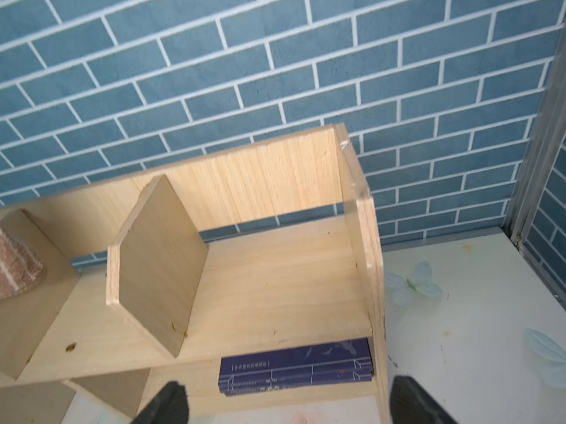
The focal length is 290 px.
Range to the spot at pixel (159, 239) in centimeters? Answer: 28.3
Which has the lower depth value, the spot at pixel (527, 225) or the spot at pixel (341, 224)? Answer: spot at pixel (341, 224)
How far does the camera sit from the spot at pixel (552, 66) in centimeters? Answer: 42.9
